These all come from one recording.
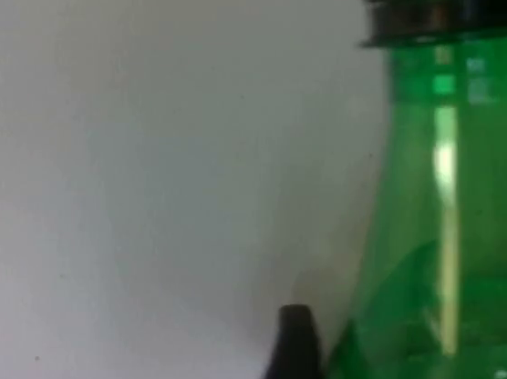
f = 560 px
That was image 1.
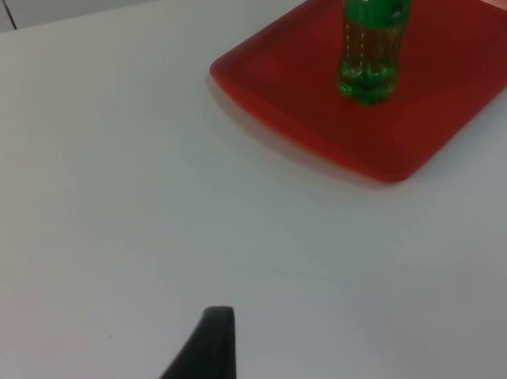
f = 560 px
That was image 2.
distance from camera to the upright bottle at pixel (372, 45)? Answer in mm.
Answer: 529mm
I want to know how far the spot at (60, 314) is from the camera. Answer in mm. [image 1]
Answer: 126mm
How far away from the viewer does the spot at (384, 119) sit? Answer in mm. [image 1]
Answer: 116mm
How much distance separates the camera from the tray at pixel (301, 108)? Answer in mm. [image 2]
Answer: 585mm
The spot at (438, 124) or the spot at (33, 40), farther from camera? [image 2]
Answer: The spot at (33, 40)
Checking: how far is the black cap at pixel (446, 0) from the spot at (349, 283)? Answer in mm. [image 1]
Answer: 61mm
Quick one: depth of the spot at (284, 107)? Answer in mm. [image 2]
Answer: 587mm
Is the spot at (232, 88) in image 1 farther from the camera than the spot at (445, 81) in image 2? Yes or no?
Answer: No
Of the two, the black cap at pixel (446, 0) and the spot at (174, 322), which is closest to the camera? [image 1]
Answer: The black cap at pixel (446, 0)
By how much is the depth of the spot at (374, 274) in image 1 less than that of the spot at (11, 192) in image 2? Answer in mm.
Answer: 405mm
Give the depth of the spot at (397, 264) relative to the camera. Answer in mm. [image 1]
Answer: 122mm
